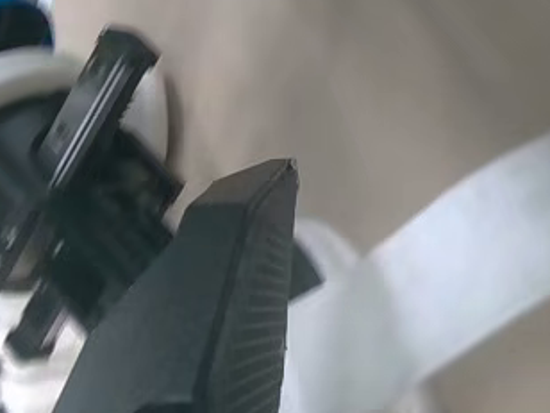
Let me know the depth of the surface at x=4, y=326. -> ~24.4 centimeters.
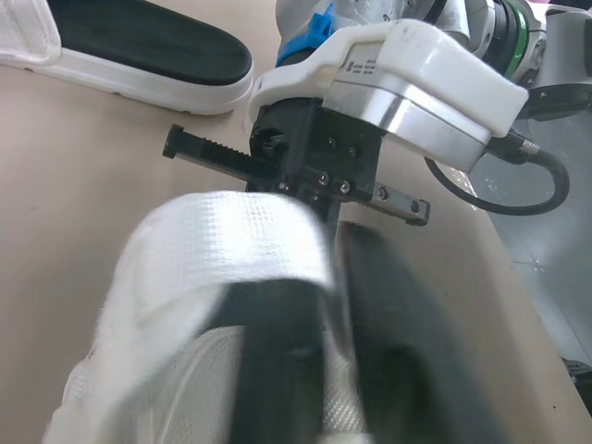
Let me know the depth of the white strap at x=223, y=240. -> ~7.0 centimeters.
